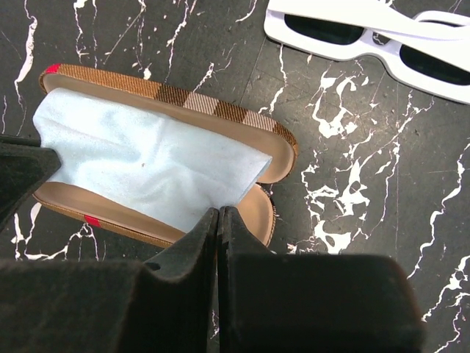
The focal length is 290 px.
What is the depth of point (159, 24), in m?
0.196
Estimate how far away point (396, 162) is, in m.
0.195
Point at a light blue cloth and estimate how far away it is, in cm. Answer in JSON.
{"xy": [169, 169], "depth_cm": 16.2}
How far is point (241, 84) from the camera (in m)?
0.198
